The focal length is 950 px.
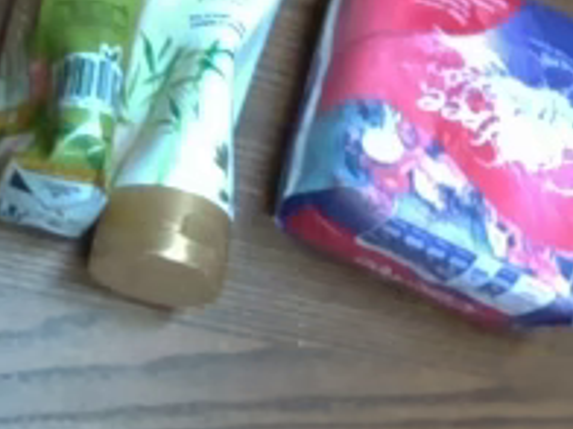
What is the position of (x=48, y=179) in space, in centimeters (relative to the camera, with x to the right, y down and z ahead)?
(-7.6, -1.1, 29.6)

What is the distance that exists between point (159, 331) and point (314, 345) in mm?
64

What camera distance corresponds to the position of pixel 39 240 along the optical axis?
34.3 centimetres

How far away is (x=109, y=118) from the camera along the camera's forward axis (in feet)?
0.980

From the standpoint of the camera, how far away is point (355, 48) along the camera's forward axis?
14.47 inches

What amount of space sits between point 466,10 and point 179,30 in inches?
4.48

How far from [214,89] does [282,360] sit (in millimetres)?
111

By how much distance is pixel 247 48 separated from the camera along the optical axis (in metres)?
0.361

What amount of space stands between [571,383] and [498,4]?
16.3 centimetres

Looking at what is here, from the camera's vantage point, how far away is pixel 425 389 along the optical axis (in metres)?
0.399

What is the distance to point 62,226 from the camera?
32.9 centimetres

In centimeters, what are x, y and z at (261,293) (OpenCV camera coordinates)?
(-1.1, 3.1, 37.8)

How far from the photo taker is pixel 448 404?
0.402 metres

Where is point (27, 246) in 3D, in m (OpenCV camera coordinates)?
(-0.096, 0.012, 0.340)

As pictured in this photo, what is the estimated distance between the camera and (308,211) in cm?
36.5

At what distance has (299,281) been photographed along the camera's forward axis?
1.267 feet
